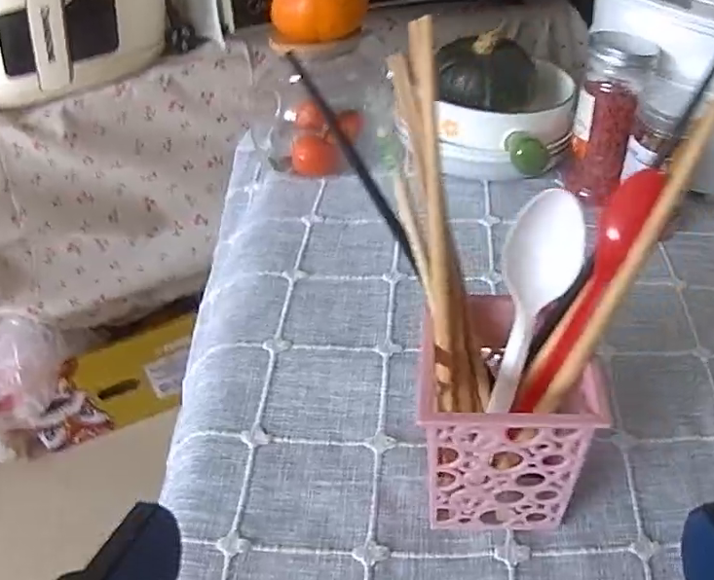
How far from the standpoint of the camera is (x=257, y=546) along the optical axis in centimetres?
28.9

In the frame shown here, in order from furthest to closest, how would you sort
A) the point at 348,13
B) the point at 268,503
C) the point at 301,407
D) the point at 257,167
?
the point at 257,167 > the point at 348,13 > the point at 301,407 > the point at 268,503

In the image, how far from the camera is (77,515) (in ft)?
2.121

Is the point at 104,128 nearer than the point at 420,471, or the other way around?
the point at 420,471

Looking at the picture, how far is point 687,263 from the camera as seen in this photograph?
1.402 feet

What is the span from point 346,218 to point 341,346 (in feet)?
0.467

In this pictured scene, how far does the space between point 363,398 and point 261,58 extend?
0.423m

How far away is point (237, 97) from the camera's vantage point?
2.072 ft

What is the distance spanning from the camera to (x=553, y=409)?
246 millimetres

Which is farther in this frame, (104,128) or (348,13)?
(104,128)

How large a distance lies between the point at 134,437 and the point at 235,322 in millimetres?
413

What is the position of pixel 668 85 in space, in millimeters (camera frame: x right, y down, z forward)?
(245, -171, 416)

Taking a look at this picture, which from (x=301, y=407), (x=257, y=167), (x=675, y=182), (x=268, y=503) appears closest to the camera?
(x=675, y=182)

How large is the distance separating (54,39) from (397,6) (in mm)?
360

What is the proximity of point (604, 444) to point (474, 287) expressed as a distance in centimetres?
15.1

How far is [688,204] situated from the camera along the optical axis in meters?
0.484

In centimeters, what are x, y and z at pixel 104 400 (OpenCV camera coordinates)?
(-32.2, 13.2, 70.2)

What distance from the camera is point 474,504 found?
0.885 feet

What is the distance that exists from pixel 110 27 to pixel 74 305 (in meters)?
0.297

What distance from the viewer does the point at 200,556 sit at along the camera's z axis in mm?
285

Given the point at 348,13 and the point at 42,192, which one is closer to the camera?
the point at 348,13

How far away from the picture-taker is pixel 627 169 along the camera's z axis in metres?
0.435

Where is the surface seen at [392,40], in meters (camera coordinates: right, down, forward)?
(0.034, -0.291, 0.655)
